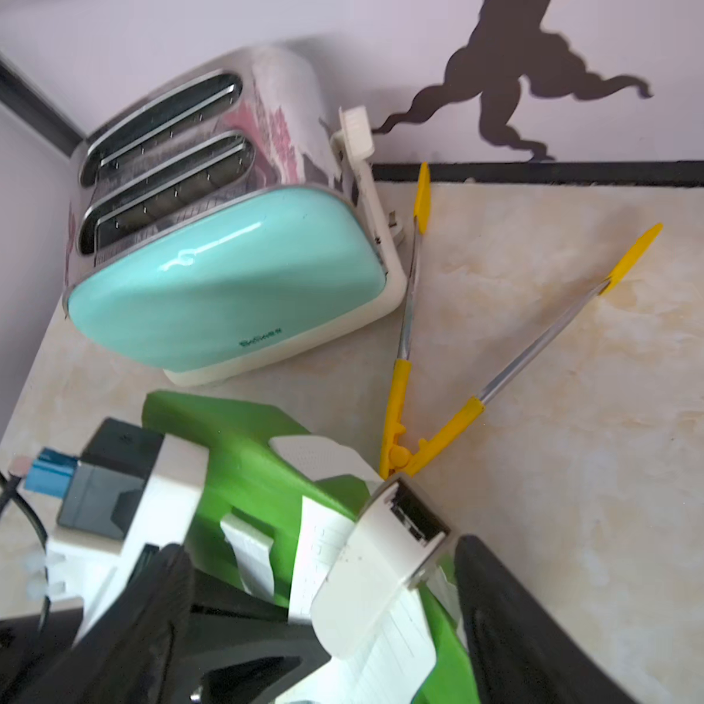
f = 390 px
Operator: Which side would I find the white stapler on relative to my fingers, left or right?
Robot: Right!
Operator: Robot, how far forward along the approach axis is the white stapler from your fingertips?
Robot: Approx. 2.6 cm.
